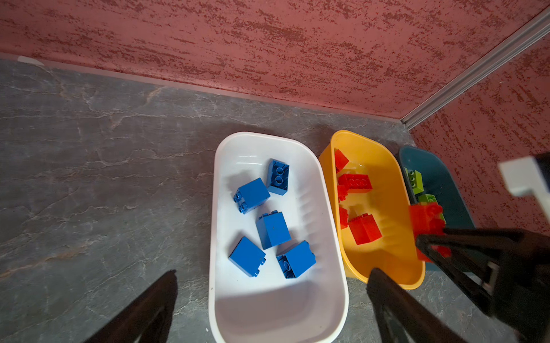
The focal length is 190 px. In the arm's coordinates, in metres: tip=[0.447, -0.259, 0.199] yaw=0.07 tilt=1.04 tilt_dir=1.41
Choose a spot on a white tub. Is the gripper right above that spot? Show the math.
White tub: pixel (266, 309)
Where the gripper would land: (217, 289)
Error right in the image ~ 0.066 m
Error up in the image ~ -0.021 m
Image right, in the arm's axes = (cos(yaw), sin(yaw)) = (cos(0.07), sin(0.07)) = (0.998, 0.070)
Image up, in the arm's axes = (-sin(yaw), cos(yaw)) = (-0.070, 0.998)
Move = error right * image right + error up * image up = 0.066 * (0.998, 0.070) + (-0.021) * (-0.070, 0.998) = (0.067, -0.016) m
Goal = tip + move = (0.447, -0.259) + (0.067, -0.016) = (0.514, -0.275) m
Distance to move = sqrt(0.067**2 + (-0.016)**2) = 0.069 m
Lined up (within 0.02 m)? 0.069 >= 0.02, so no
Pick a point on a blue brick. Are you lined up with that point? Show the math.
Blue brick: pixel (273, 232)
Where the gripper would land: (217, 289)
Error right in the image ~ 0.062 m
Error up in the image ~ 0.062 m
Image right, in the arm's axes = (cos(yaw), sin(yaw)) = (cos(0.07), sin(0.07)) = (0.998, 0.070)
Image up, in the arm's axes = (-sin(yaw), cos(yaw)) = (-0.070, 0.998)
Move = error right * image right + error up * image up = 0.062 * (0.998, 0.070) + 0.062 * (-0.070, 0.998) = (0.058, 0.066) m
Goal = tip + move = (0.447, -0.259) + (0.058, 0.066) = (0.505, -0.193) m
Distance to move = sqrt(0.058**2 + 0.066**2) = 0.088 m
Lined up (within 0.02 m)? 0.088 >= 0.02, so no
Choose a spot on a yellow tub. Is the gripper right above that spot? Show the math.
Yellow tub: pixel (390, 254)
Where the gripper would land: (217, 289)
Error right in the image ~ 0.295 m
Error up in the image ~ 0.050 m
Image right, in the arm's axes = (cos(yaw), sin(yaw)) = (cos(0.07), sin(0.07)) = (0.998, 0.070)
Image up, in the arm's axes = (-sin(yaw), cos(yaw)) = (-0.070, 0.998)
Move = error right * image right + error up * image up = 0.295 * (0.998, 0.070) + 0.050 * (-0.070, 0.998) = (0.291, 0.071) m
Goal = tip + move = (0.447, -0.259) + (0.291, 0.071) = (0.738, -0.188) m
Distance to move = sqrt(0.291**2 + 0.071**2) = 0.300 m
Lined up (within 0.02 m)? 0.300 >= 0.02, so no
